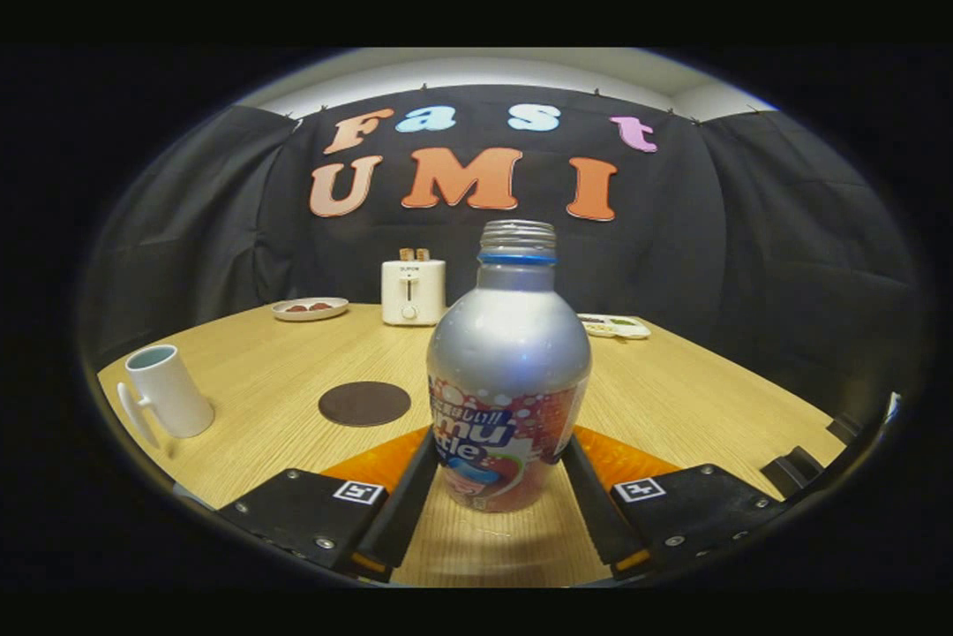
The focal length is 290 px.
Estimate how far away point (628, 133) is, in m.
0.72
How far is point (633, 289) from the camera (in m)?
0.86
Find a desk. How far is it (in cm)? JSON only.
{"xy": [695, 397], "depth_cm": 29.6}
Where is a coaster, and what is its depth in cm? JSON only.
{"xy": [364, 404], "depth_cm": 26.7}
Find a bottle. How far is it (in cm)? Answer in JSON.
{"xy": [508, 371], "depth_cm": 9.3}
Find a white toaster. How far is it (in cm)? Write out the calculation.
Location: (413, 291)
Endpoints: (381, 292), (445, 292)
Span in the image = 445 - 381 = 64 px
Physical span ≈ 14.8 cm
Depth = focal length * physical span / span in the image = 290 * 14.8 / 64 = 67.1 cm
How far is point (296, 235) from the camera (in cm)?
89.3
